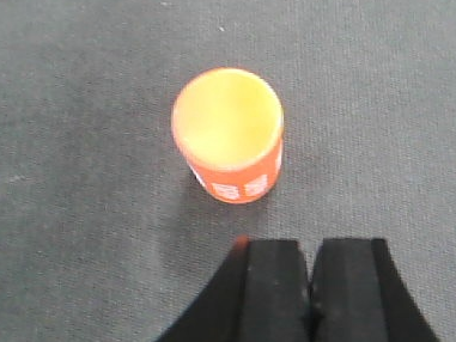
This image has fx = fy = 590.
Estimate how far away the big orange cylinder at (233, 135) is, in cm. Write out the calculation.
Physical size ≈ 4.4 cm
Edges: (174, 135), (281, 135)
Size in the image = 281 - 174 = 107 px
Depth = focal length × physical size / size in the image = 590 × 4.4 / 107 = 24.3 cm
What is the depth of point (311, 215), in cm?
31.0
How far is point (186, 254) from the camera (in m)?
0.301
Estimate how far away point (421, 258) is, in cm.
30.5
